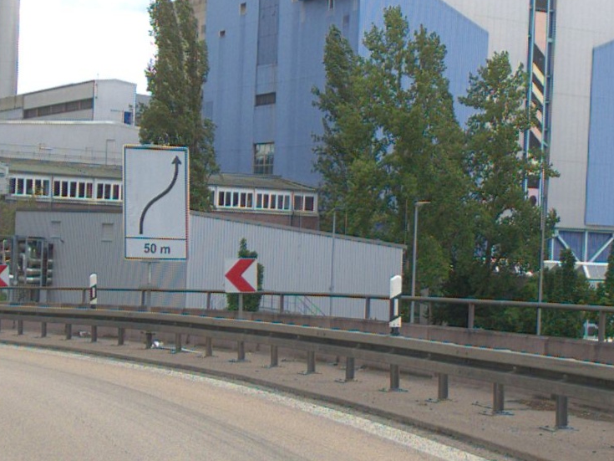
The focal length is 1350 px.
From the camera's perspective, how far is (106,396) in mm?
16818

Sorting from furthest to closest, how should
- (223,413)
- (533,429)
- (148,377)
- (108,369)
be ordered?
1. (108,369)
2. (148,377)
3. (223,413)
4. (533,429)

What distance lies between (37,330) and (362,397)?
18238 millimetres

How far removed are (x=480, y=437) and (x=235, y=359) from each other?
993 cm

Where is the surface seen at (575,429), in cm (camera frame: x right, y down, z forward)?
(238, 168, 1201)

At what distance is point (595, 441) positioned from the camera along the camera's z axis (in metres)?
11.3

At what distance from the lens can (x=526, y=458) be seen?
10.7 meters

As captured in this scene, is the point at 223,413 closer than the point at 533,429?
No

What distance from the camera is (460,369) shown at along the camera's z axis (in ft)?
44.5

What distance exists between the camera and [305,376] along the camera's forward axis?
17916 millimetres

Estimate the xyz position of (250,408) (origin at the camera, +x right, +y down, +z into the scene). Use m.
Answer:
(-0.64, 1.89, 14.96)

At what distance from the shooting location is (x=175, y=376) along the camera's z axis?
62.9 ft

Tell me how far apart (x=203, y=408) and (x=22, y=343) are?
44.4 ft

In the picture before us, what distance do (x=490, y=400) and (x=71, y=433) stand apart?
14.9 feet

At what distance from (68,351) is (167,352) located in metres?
2.44

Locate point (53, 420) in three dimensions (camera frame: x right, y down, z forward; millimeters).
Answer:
(-2747, 1958, 14478)

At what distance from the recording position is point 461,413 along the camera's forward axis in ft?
43.8

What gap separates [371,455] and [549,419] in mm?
2368

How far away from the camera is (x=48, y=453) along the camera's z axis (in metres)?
11.9

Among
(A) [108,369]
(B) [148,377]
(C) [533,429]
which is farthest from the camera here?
(A) [108,369]

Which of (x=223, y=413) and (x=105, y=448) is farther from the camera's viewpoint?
(x=223, y=413)

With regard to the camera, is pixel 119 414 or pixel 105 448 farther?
pixel 119 414

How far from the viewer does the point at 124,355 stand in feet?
76.2
